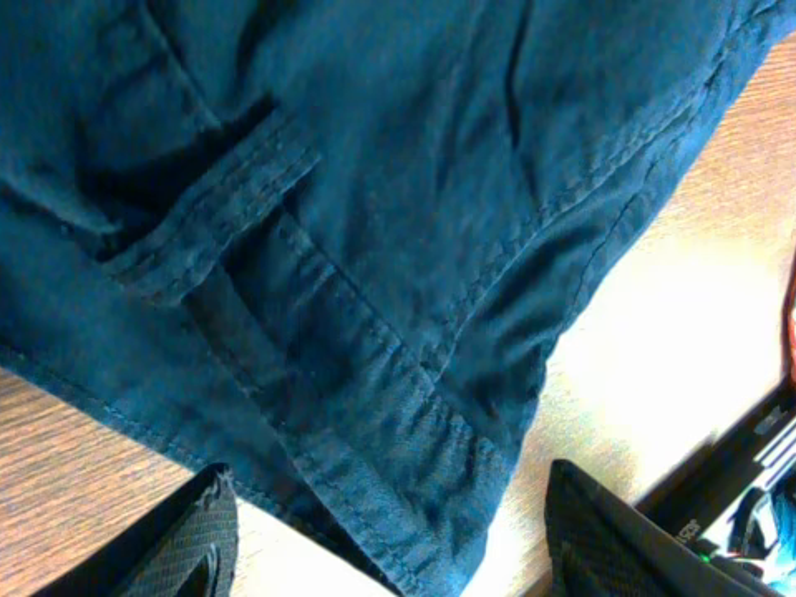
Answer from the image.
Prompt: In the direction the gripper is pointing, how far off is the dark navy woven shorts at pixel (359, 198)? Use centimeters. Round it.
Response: 3 cm.

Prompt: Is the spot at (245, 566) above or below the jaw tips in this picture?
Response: Below.

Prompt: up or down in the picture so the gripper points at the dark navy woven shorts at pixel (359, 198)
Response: Up.

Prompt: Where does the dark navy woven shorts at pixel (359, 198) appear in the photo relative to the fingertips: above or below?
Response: Above.

